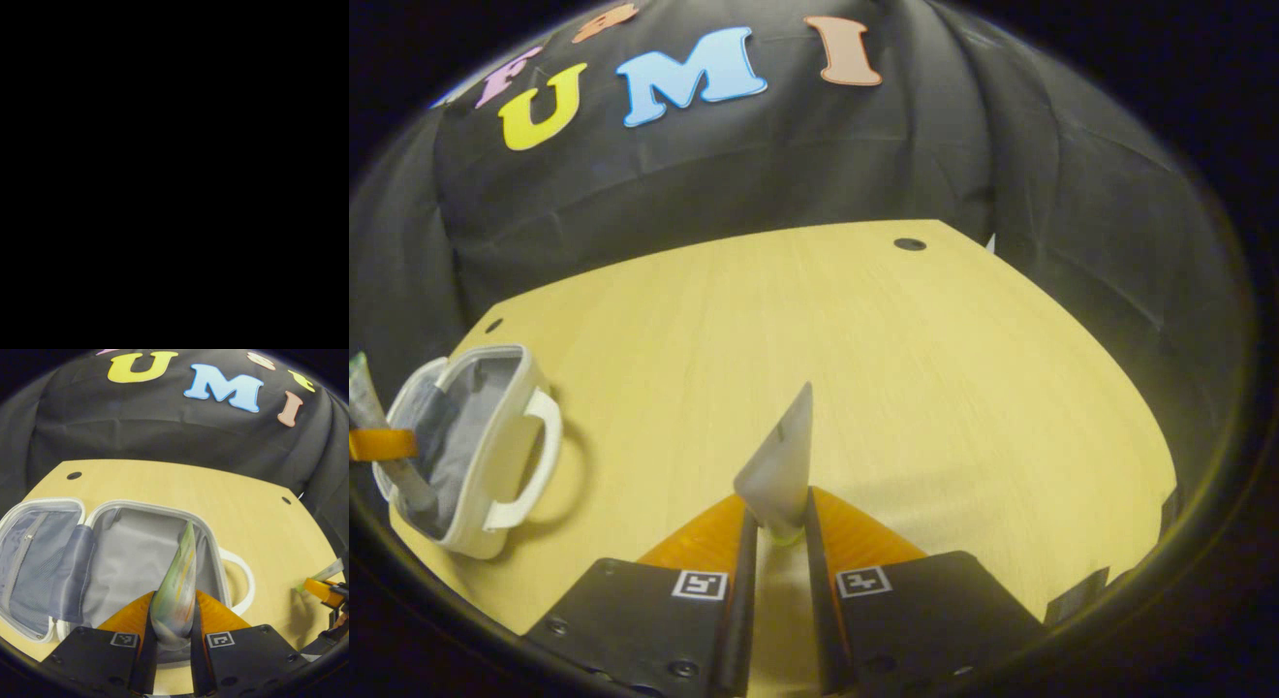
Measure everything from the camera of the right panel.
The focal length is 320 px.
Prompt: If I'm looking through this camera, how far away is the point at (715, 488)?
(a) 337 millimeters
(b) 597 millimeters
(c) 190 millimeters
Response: (c) 190 millimeters

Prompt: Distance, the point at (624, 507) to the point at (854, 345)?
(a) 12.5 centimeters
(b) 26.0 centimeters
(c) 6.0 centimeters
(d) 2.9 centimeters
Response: (b) 26.0 centimeters

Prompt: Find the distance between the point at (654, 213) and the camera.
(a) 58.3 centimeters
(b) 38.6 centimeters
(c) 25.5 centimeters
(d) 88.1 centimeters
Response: (a) 58.3 centimeters

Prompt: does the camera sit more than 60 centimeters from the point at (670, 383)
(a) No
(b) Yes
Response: (a) No

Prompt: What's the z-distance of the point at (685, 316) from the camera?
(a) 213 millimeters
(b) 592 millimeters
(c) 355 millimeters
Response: (c) 355 millimeters

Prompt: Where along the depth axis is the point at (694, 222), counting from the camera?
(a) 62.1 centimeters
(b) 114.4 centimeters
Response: (a) 62.1 centimeters

